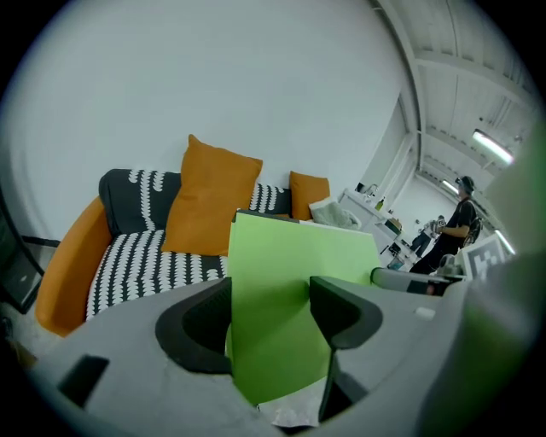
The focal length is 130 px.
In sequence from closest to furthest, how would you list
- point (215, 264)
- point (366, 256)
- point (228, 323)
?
point (228, 323)
point (366, 256)
point (215, 264)

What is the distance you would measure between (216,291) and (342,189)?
1527 mm

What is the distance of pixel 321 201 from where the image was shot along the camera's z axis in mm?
881

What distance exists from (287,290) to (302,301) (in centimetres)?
1.7

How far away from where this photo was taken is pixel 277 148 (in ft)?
2.42

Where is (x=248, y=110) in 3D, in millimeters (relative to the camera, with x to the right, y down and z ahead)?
(-124, -531, 541)

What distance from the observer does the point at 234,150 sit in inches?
24.94

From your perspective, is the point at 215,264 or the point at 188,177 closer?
the point at 188,177

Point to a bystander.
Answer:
[456, 226]

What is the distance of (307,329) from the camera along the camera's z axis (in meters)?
0.08

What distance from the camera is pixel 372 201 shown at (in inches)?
47.55

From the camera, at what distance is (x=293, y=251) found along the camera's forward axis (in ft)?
0.34

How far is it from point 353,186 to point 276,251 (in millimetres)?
1671

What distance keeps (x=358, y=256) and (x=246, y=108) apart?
0.75 meters

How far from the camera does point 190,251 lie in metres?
0.50

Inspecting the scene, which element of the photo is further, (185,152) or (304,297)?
(185,152)

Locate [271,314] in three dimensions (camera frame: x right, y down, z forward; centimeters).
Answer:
(-0.1, 7.3, 8.1)

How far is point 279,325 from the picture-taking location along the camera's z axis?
0.08 meters
